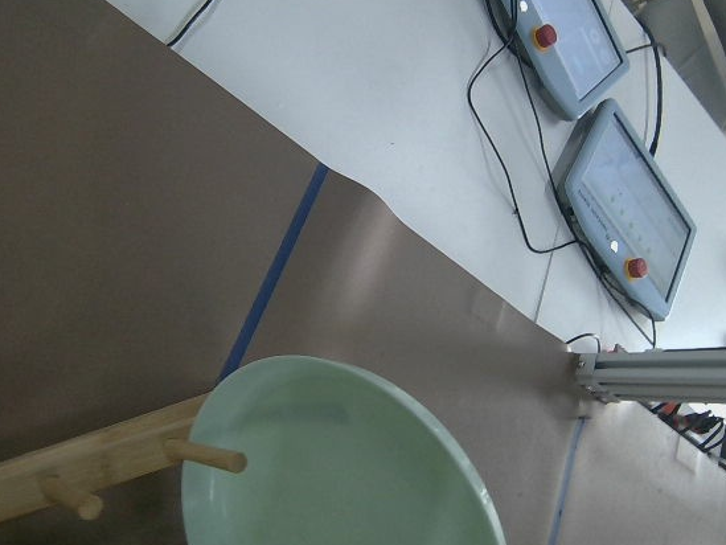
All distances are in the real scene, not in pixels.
the spot at [520, 187] / the spot at [504, 27] distance ... 22.6 cm
more remote of the spot at [192, 336] and the spot at [363, 519] ... The spot at [192, 336]
the spot at [504, 27] distance from viewpoint ... 84.0 cm
closer to viewer the spot at [520, 187] vs the spot at [89, 423] ... The spot at [89, 423]
distant one of the spot at [76, 230], the spot at [619, 295] ... The spot at [619, 295]
d(the spot at [76, 230], the spot at [89, 423]) ... 12.1 cm
Euclidean the spot at [192, 336]–the spot at [619, 295] ... 71.2 cm
